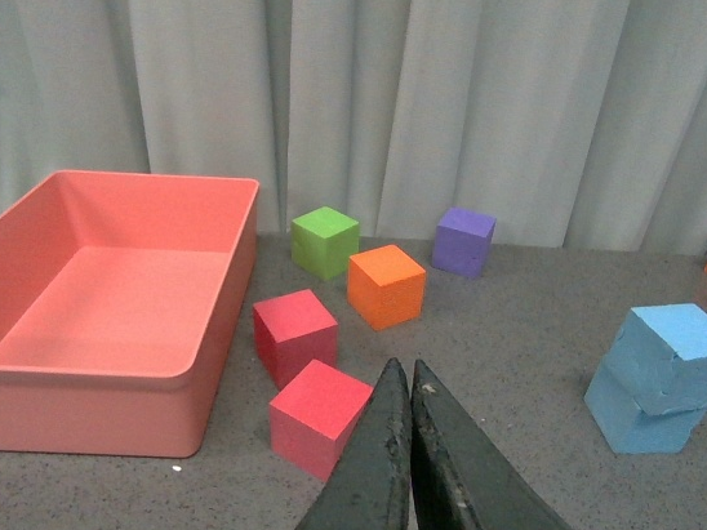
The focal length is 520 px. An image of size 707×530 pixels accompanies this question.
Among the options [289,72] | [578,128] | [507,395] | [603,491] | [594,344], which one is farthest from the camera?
[578,128]

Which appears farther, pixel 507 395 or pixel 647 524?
pixel 507 395

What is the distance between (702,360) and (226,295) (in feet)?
1.253

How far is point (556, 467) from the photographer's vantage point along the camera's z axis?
0.418 metres

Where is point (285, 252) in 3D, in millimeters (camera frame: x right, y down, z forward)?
(-90, -17, 684)

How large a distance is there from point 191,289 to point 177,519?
289 mm

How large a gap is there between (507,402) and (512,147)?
345 mm

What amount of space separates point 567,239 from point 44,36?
0.720 m

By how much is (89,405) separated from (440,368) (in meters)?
0.314

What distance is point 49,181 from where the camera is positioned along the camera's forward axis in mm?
587

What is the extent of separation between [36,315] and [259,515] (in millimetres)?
346

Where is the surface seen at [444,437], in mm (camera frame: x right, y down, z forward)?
(14, 26, 76)

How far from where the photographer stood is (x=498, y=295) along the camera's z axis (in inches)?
24.64

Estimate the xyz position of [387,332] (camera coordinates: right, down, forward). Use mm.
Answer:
(37, 73, 556)

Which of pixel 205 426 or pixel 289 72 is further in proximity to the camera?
pixel 289 72

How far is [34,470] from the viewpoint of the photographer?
0.387 meters

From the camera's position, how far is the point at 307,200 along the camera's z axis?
0.697m

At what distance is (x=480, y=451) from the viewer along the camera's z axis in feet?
0.238

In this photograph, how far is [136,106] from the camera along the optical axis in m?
0.667

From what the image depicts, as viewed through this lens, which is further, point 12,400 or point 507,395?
point 507,395

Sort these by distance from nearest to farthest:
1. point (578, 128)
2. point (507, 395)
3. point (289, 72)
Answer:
point (507, 395), point (289, 72), point (578, 128)

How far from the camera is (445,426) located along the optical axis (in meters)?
0.078

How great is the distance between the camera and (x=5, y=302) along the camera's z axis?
51.1cm
